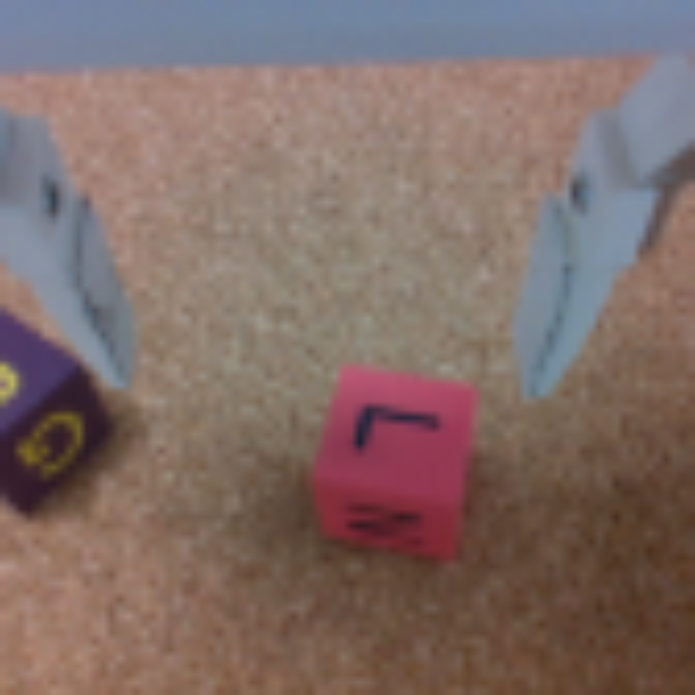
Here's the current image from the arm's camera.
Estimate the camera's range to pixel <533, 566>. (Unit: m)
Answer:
Around 0.222 m.
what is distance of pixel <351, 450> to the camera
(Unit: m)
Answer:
Around 0.204 m.
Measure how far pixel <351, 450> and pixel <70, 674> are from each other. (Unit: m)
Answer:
Around 0.087 m.
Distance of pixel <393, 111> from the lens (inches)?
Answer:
Around 12.7 in.
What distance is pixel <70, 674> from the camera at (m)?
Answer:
Around 0.212 m.
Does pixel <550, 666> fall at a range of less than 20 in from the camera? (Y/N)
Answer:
Y.
